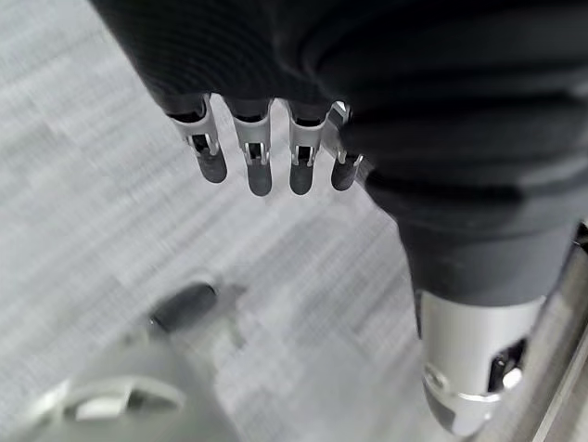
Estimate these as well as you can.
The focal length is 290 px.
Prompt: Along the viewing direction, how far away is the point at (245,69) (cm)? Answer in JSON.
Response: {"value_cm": 7.3}

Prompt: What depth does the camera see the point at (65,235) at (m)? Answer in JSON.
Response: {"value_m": 0.524}

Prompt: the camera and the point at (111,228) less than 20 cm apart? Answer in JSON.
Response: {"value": false}

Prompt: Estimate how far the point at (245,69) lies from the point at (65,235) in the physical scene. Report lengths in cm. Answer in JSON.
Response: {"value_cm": 60.0}

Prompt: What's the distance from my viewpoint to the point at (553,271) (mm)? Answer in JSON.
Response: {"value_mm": 59}

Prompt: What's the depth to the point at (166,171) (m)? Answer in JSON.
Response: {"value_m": 0.583}

